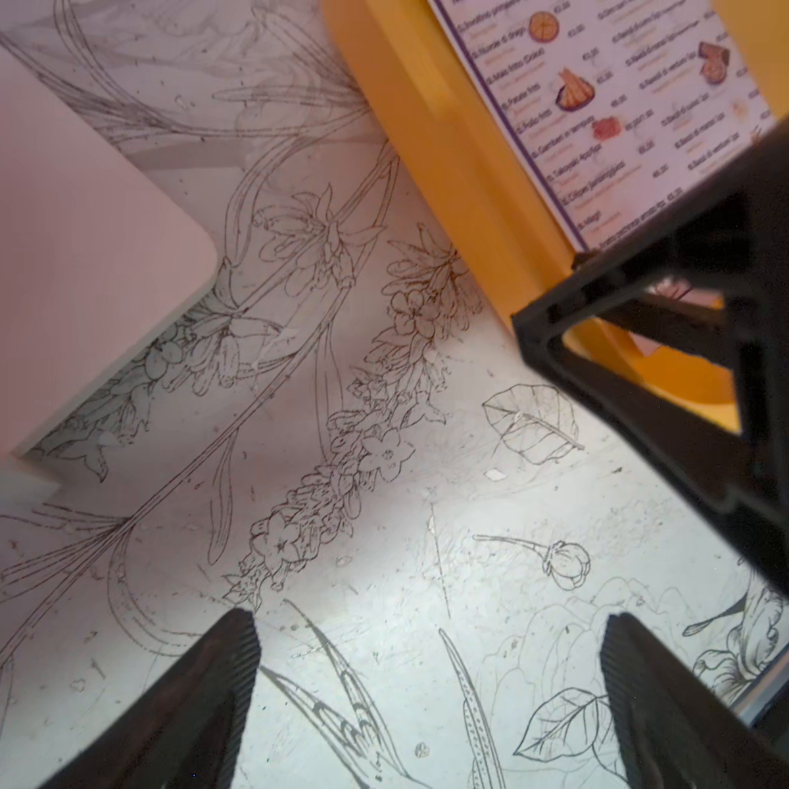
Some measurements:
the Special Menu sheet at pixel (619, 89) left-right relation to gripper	right
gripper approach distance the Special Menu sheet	7.6 inches
